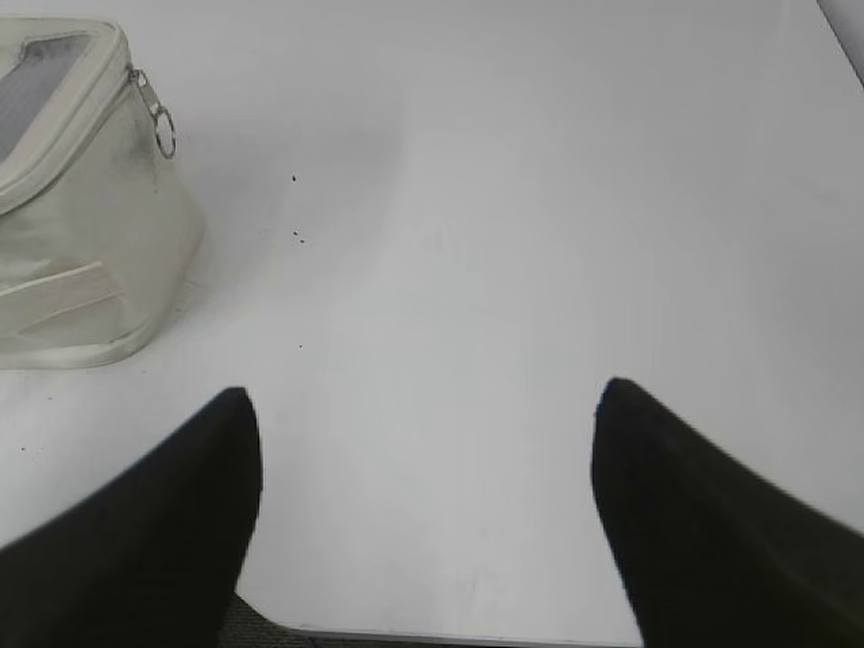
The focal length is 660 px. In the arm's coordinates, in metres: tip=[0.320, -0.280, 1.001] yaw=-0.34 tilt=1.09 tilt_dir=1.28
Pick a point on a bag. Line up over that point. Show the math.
Bag: pixel (81, 230)
Where the gripper would land: below the picture
Offset right in the picture: about -0.176 m
Offset up in the picture: about 0.176 m
Picture right, in the arm's axes = (cos(yaw), sin(yaw)) = (cos(-0.34), sin(-0.34)) = (0.943, -0.333)
Picture up, in the arm's axes = (-sin(yaw), cos(yaw)) = (0.333, 0.943)
Move = offset right * picture right + offset up * picture up = -0.176 * (0.943, -0.333) + 0.176 * (0.333, 0.943) = (-0.107, 0.225) m
New position = tip + move = (0.320, -0.280) + (-0.107, 0.225) = (0.213, -0.055) m
Length of the move = sqrt((-0.107)^2 + 0.225^2) = 0.249 m
Lined up to begin with (within 0.02 m)? 0.249 >= 0.02, so no
